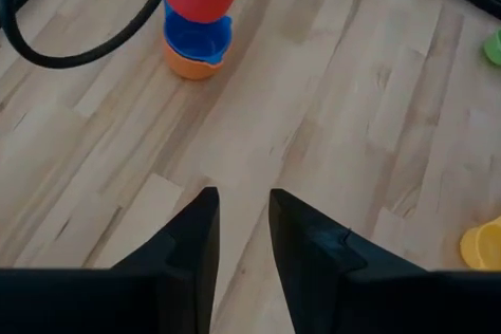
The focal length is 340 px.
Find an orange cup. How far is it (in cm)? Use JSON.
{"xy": [193, 70], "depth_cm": 42.0}
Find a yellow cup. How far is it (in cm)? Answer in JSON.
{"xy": [493, 241], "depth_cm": 42.6}
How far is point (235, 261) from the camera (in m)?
0.38
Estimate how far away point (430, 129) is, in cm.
49.4
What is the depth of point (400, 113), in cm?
49.2
